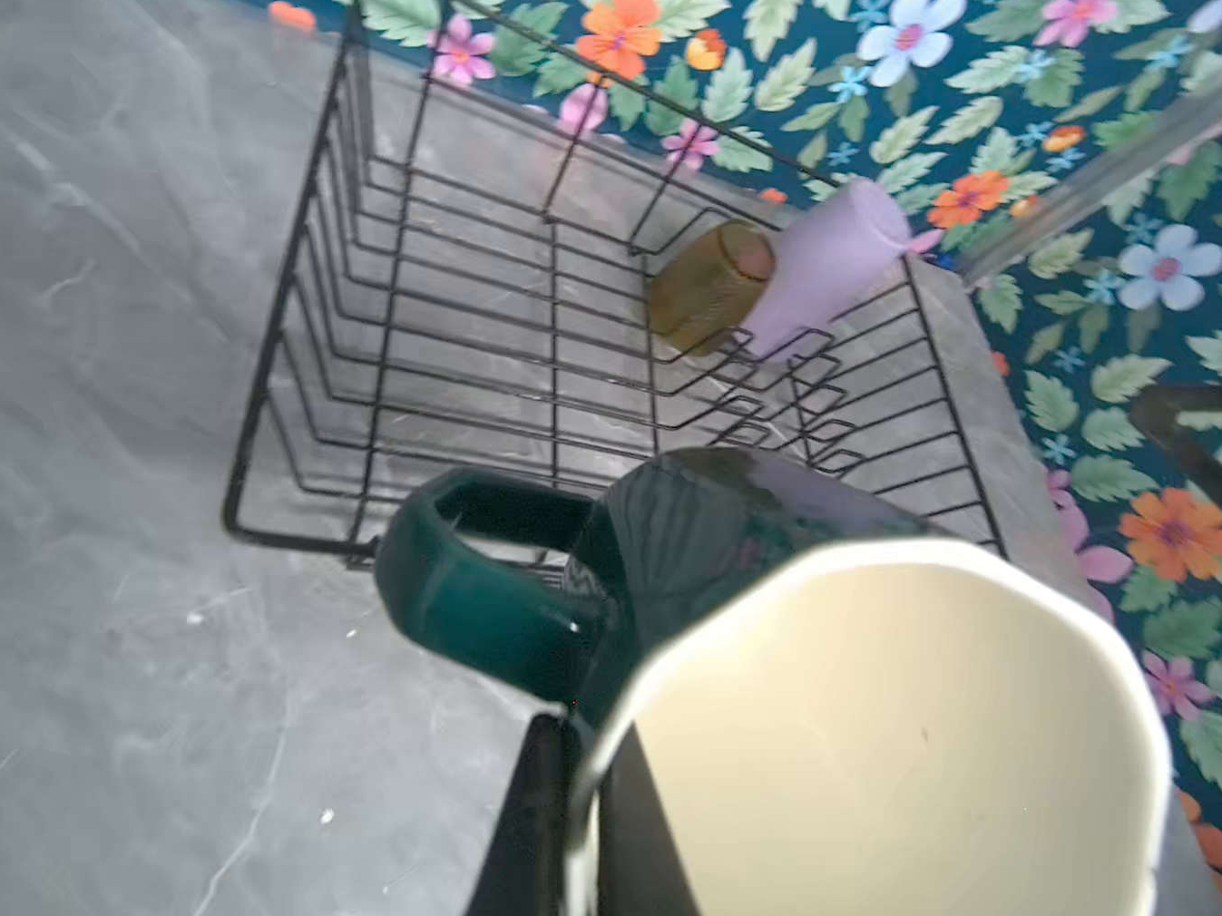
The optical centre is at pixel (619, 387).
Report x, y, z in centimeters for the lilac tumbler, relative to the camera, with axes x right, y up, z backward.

18.2, 10.6, -42.1

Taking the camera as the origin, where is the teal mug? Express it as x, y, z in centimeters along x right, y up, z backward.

6.3, -5.4, -11.0

